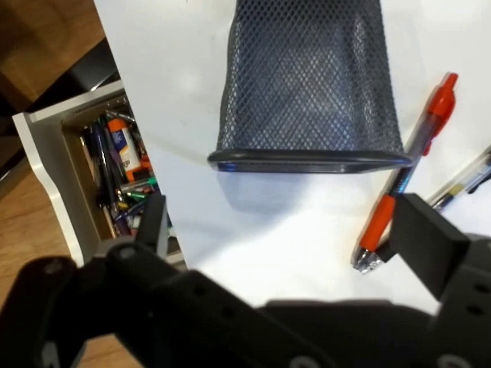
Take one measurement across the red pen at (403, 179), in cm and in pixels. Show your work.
Physical size ≈ 14.6 cm
Edge pixels: (360, 270), (455, 73)
Size in pixels = √((455 - 360)² + (270 - 73)²) = 219 px
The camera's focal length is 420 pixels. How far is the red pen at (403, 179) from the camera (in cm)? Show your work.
Distance from the camera = focal length × physical size / size in pixels = 420 × 14.6 / 219 = 28.0 cm
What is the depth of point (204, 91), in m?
0.29
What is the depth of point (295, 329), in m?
0.09
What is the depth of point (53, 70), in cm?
107.0
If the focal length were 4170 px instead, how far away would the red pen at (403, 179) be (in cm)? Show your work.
Distance from the camera = focal length × physical size / size in pixels = 4170 × 14.6 / 219 = 278.0 cm
